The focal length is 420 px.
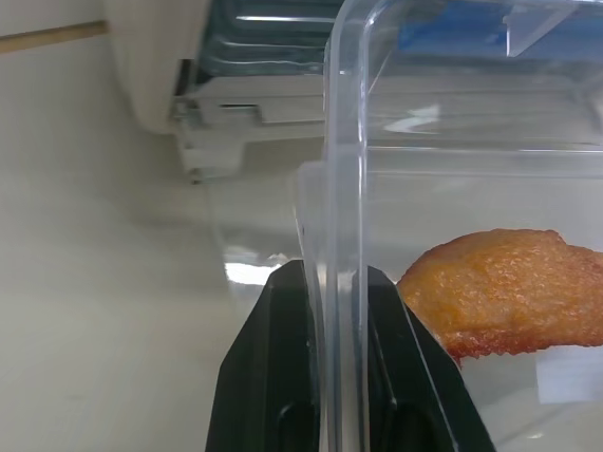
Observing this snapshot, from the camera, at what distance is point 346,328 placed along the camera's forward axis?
7.3 cm

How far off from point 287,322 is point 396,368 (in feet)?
0.06

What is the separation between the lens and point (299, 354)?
63mm

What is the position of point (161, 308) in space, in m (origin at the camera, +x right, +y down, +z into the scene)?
(-0.052, 0.031, 0.152)

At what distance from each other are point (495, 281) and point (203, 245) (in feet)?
0.34

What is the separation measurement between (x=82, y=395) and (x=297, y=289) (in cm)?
10.6

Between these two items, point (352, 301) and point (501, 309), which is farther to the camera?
point (501, 309)

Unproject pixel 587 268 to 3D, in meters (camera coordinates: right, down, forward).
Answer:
(0.080, 0.012, 0.116)

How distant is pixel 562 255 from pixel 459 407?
7.8 cm

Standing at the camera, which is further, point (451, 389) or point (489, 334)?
point (489, 334)

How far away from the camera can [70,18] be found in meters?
0.17

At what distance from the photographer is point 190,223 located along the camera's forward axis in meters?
0.16

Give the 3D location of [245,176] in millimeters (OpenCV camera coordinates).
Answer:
(-23, -20, 173)

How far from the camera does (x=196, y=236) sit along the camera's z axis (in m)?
0.16

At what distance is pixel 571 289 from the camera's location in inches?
4.42

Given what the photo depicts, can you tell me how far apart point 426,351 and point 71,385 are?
0.407 ft

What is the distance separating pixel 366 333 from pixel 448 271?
50 mm

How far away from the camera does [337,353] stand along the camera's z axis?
72mm

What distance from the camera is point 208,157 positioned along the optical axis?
170 mm

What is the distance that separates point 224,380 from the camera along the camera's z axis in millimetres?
63

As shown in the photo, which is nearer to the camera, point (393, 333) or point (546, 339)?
point (393, 333)
